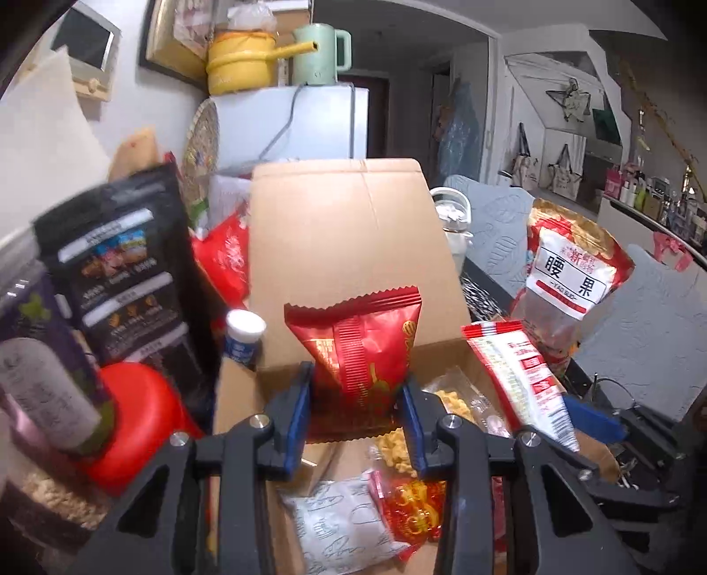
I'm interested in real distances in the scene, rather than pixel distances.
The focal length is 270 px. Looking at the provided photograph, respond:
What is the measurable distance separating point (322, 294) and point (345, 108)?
2.472 feet

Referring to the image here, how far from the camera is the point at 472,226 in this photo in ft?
2.345

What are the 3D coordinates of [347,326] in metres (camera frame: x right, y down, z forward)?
(-0.002, 0.010, 0.097)

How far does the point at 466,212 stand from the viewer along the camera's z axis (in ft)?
1.619

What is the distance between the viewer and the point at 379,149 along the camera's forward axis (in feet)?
11.025

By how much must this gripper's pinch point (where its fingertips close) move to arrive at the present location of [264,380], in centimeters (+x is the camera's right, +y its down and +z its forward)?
(-8.2, 4.1, 10.7)

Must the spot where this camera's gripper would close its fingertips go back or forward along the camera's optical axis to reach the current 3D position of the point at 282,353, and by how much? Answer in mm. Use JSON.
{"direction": "forward", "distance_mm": 110}

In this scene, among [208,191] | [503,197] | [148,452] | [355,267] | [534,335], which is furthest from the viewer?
[503,197]

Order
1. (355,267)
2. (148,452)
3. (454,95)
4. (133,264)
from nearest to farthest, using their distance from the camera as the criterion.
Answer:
(148,452) < (133,264) < (355,267) < (454,95)

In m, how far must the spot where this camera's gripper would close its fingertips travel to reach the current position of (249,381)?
0.128

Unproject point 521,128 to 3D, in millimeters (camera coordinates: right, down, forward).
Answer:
(1260, -1270, 1425)

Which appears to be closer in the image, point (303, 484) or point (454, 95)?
point (303, 484)

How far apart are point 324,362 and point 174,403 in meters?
0.128

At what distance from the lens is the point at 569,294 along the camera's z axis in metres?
0.270

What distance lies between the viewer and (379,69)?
2.584m

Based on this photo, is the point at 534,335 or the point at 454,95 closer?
the point at 534,335

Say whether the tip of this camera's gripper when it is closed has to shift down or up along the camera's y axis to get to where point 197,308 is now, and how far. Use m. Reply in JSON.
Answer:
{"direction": "up", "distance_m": 0.027}

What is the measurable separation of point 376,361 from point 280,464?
48 millimetres

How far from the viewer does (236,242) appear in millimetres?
359

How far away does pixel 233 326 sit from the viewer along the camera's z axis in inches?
8.19

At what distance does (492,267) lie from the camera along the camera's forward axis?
633 mm

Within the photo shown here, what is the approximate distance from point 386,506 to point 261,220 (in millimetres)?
307

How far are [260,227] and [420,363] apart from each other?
0.748 ft

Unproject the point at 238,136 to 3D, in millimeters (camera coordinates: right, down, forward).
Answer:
(-356, -507, 683)

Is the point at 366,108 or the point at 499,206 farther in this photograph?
the point at 366,108

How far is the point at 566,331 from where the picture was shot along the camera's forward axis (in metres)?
0.270

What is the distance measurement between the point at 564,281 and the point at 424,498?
0.302 m
